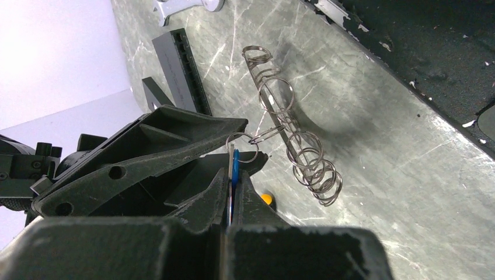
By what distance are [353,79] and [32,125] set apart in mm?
1028

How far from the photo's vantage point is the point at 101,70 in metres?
0.867

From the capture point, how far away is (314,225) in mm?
337

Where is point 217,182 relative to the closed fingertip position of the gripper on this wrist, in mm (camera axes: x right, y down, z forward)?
(-7, 1, -37)

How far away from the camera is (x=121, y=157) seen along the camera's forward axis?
0.551 ft

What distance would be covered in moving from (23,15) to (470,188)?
35.90 inches

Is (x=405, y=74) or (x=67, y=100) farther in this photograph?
(x=67, y=100)

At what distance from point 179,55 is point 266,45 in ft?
0.624

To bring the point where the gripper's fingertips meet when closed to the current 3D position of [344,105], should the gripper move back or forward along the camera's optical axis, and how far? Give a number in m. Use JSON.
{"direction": "forward", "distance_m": 0.070}

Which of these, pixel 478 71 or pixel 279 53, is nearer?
pixel 478 71

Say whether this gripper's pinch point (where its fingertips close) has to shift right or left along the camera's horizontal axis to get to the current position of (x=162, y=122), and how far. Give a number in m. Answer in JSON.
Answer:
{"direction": "left", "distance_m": 0.057}

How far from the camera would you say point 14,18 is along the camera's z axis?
618 mm

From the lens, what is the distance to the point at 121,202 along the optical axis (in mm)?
169

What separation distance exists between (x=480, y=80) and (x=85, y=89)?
40.85 inches

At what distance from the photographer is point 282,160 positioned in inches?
13.06

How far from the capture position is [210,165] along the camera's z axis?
18.8cm

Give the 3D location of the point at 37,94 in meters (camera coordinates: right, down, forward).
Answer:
(-0.666, -0.150, 0.791)

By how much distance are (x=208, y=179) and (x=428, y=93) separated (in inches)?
6.11

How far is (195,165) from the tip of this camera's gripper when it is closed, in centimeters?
5.9

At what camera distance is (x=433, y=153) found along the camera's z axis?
0.176 metres

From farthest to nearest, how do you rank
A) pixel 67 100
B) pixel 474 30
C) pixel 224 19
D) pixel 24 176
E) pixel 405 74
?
pixel 67 100
pixel 224 19
pixel 24 176
pixel 405 74
pixel 474 30

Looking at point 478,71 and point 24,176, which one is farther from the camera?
point 24,176

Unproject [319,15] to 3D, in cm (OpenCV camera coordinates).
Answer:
(5.8, -10.1, 20.1)

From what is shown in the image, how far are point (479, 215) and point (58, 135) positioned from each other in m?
1.039

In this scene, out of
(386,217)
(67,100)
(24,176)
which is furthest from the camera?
(67,100)

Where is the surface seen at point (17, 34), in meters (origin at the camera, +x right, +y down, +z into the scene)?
(-0.593, -0.277, 0.645)

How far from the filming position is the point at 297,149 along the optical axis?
11.65 inches
